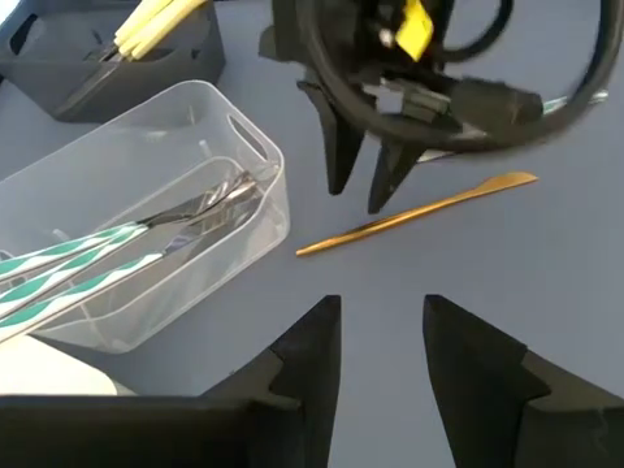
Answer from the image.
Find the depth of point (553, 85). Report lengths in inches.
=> Point (553, 85) appears at a camera distance of 16.0 in.
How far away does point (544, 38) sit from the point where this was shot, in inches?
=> Looking through the camera, point (544, 38) is about 17.4 in away.
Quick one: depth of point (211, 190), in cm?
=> Along the camera's viewing axis, point (211, 190) is 38.0 cm out.
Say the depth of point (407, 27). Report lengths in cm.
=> Point (407, 27) has a depth from the camera of 20.7 cm.
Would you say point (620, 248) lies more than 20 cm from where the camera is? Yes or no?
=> Yes
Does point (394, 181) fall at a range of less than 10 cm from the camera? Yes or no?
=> No
